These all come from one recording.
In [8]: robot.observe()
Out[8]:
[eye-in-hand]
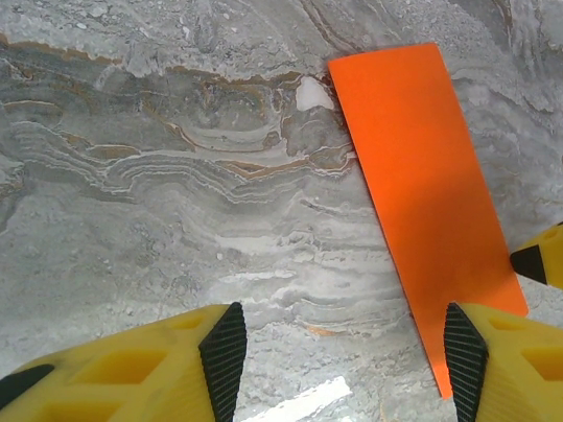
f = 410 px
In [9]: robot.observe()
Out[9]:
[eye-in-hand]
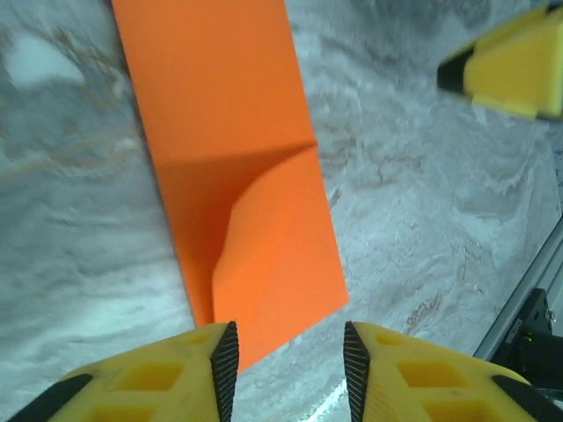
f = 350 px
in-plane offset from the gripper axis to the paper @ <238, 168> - Left: 1.0 inches; up: 0.8 inches
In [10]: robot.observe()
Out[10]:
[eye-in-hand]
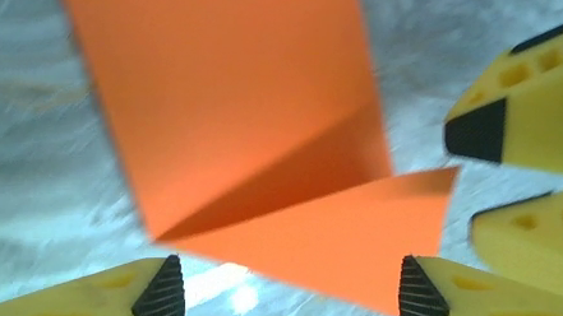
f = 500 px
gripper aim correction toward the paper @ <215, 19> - Left: 0.9 inches; up: 1.1 inches
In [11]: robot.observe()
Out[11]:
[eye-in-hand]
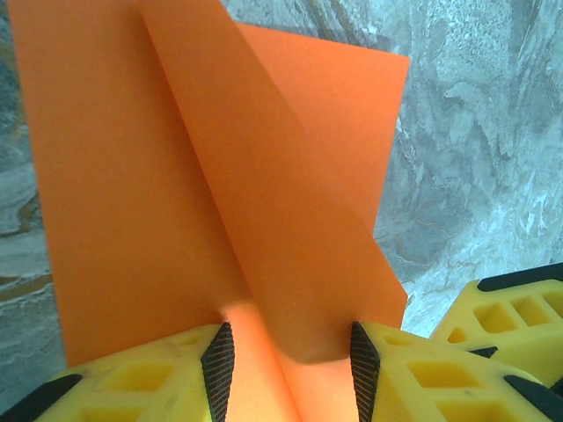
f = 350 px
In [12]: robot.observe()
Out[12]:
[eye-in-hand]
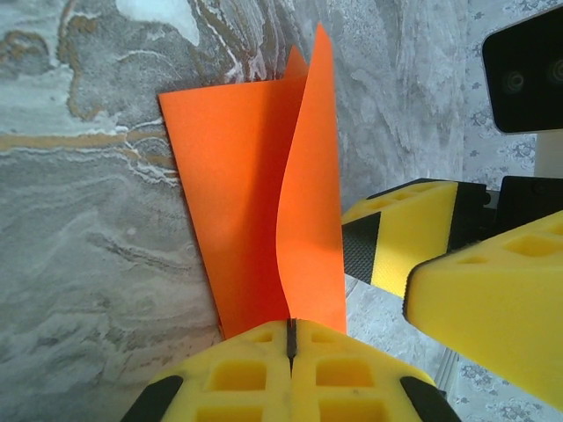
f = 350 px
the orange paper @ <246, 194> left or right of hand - Left
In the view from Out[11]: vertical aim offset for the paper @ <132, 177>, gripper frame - Up: 2.0 inches
